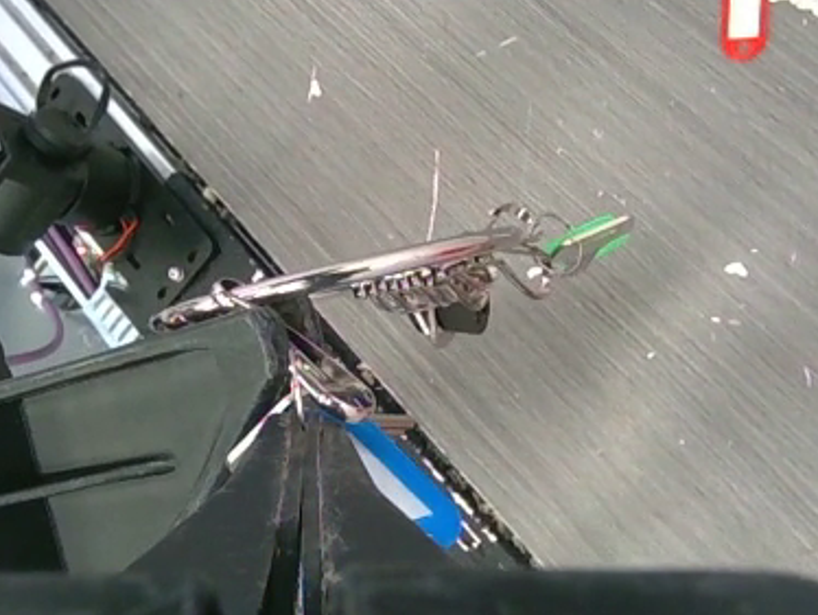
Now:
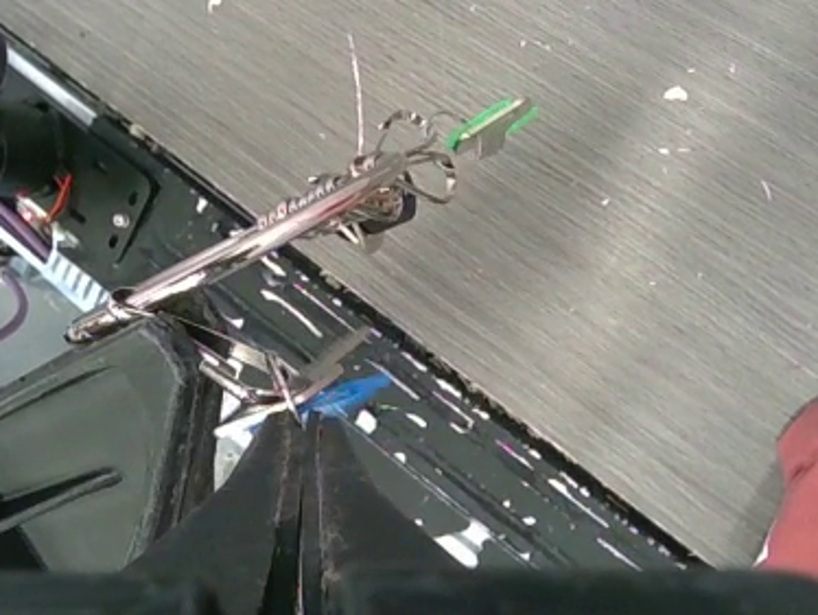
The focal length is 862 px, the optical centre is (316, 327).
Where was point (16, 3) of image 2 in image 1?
[124, 53]
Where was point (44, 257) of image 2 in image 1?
[89, 293]
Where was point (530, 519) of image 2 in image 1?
out of view
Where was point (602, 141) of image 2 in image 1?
[658, 298]
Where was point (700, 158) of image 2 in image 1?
[749, 333]
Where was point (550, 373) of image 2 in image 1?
[565, 508]
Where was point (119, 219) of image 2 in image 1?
[174, 273]
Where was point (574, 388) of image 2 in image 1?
[586, 528]
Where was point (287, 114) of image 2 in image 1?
[361, 210]
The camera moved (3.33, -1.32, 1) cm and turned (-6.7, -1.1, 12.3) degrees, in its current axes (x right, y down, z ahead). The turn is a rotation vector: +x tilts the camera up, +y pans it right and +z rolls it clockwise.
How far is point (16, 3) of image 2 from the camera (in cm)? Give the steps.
In image 1: (124, 53)
Lens distortion: small
Without the rotation = (124, 53) rotated by (6.7, 1.1, -12.3) degrees = (67, -12)
Shift in x = 67 − 16 = 51 px
Pixels from centre = 67 − 316 = -249 px
Depth = (focal length × move right − pixels from centre × move ahead) ÷ shift = (862 × 3.33 − (-249) × 1) ÷ 51 = (2870.46 − (-249)) ÷ 51 = 3119.46 ÷ 51 = 61.2 cm
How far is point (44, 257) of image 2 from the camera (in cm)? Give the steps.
In image 1: (89, 293)
Lens distortion: small
Without the rotation = (89, 293) rotated by (6.7, 1.1, -12.3) degrees = (92, 240)
Shift in x = 92 − 44 = 48 px
Pixels from centre = 92 − 316 = -224 px
Depth = (focal length × move right − pixels from centre × move ahead) ÷ shift = (862 × 3.33 − (-224) × 1) ÷ 48 = (2870.46 − (-224)) ÷ 48 = 3094.46 ÷ 48 = 64.5 cm
